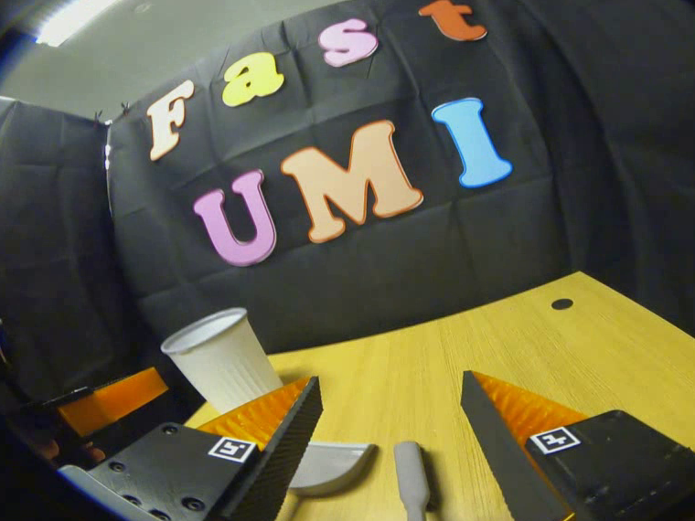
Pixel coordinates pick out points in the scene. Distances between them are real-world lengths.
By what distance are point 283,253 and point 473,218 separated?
1.300 ft

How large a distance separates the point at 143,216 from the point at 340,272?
583mm

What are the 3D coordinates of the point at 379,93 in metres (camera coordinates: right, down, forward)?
(0.053, -0.377, 0.494)

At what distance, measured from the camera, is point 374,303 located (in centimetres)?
60.9

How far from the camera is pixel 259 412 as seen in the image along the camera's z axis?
0.094 metres

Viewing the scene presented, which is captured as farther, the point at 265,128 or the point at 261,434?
the point at 265,128

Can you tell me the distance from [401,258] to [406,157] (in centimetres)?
22.6

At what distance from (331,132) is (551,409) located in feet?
1.935

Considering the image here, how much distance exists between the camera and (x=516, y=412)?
7.5 centimetres

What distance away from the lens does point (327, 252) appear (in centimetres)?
59.5

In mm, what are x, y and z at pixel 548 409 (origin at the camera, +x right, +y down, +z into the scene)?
(67, 60, 72)

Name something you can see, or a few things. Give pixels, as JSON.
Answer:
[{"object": "wood-grain desktop", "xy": [532, 356]}]

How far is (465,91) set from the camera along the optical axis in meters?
0.464

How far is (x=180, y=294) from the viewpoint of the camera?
0.688 m

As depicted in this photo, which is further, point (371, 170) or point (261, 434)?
point (371, 170)

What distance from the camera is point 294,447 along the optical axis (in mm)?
85

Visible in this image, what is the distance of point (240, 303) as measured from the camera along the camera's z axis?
66.4 cm
